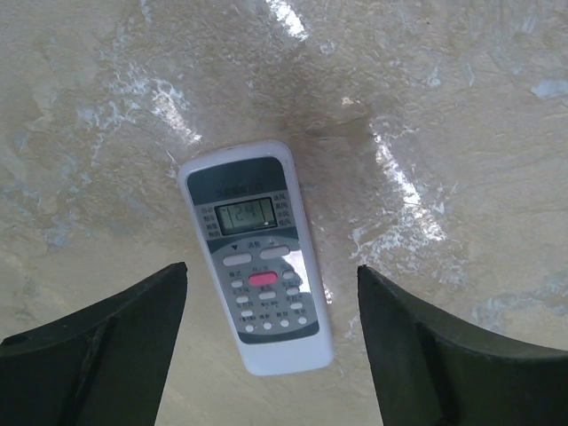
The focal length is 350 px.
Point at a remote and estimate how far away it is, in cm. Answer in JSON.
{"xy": [241, 190], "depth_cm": 15.7}
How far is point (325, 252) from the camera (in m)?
0.186
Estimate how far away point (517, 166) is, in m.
0.164
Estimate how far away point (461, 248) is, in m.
0.182
